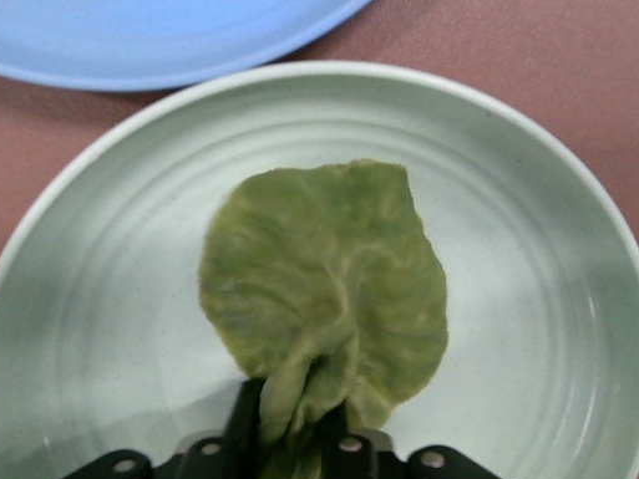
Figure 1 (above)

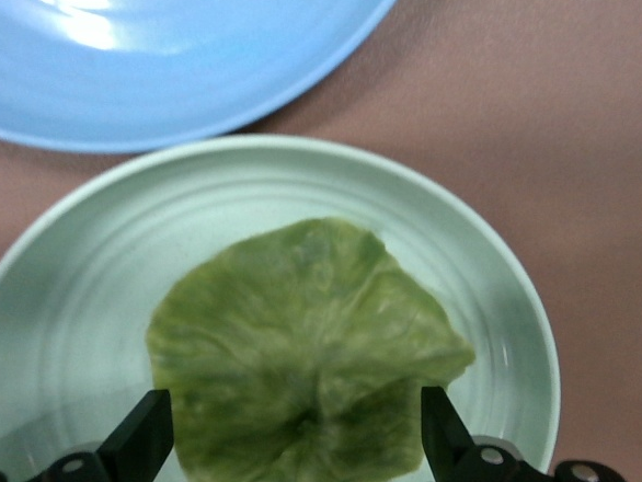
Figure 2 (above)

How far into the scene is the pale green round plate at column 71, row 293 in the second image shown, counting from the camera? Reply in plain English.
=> The camera depth at the pale green round plate at column 71, row 293 in the second image shown is 13.9 centimetres.
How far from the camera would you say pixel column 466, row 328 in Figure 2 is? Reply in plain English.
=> Pixel column 466, row 328 in Figure 2 sits 15.3 centimetres from the camera.
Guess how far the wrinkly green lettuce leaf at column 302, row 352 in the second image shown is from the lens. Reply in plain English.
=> The wrinkly green lettuce leaf at column 302, row 352 in the second image shown appears at a camera distance of 14.7 centimetres.
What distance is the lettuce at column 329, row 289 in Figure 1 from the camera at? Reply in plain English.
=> The camera sees the lettuce at column 329, row 289 in Figure 1 at a depth of 14.0 centimetres.
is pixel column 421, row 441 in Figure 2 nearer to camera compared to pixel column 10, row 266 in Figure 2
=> No.
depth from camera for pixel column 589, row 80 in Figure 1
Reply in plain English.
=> Looking through the camera, pixel column 589, row 80 in Figure 1 is about 14.8 centimetres away.
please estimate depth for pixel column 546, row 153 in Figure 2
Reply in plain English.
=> Pixel column 546, row 153 in Figure 2 has a depth from the camera of 14.9 centimetres.
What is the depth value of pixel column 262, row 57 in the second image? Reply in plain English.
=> The image puts pixel column 262, row 57 in the second image at a depth of 12.9 centimetres.
